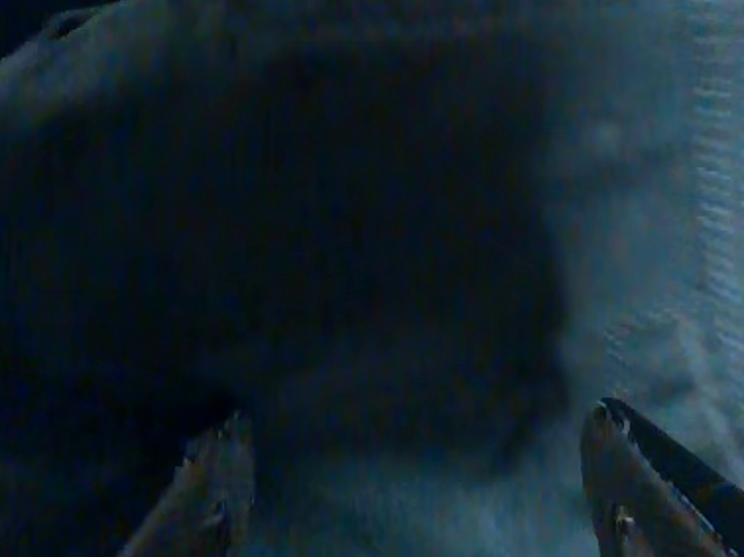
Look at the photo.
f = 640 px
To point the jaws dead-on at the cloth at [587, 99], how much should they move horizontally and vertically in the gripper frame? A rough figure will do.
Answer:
right by 4 centimeters and up by 3 centimeters
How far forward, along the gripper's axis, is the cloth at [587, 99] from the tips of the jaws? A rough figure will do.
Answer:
around 7 centimeters
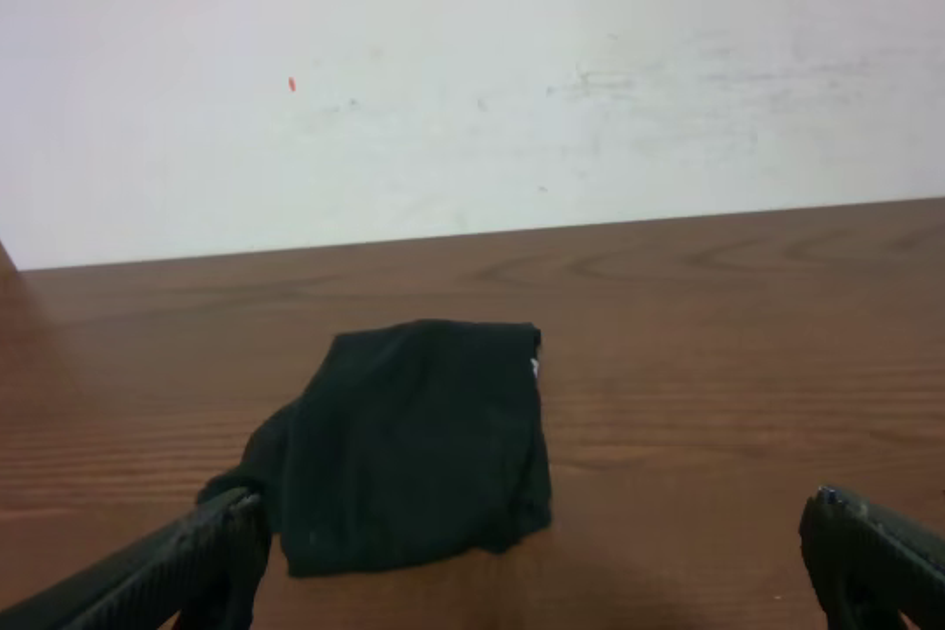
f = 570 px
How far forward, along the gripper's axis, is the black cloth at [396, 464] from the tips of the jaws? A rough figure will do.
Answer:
around 16 centimeters
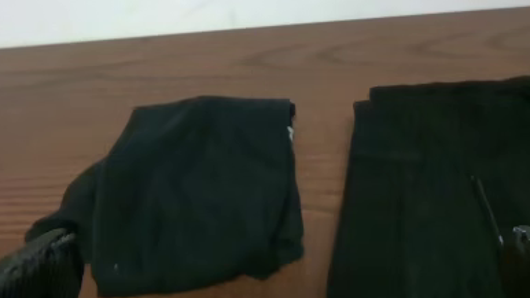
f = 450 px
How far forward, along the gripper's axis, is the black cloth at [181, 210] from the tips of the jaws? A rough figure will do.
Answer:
around 16 centimeters
